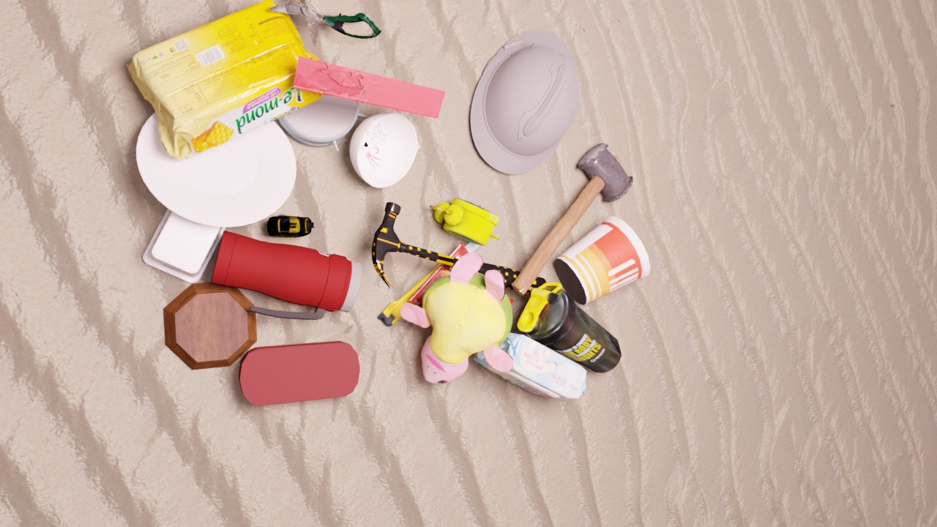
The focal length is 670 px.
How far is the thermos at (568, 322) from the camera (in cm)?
113.0
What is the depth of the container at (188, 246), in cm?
93.4
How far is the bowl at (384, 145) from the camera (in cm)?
102.3
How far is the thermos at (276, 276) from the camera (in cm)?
96.9
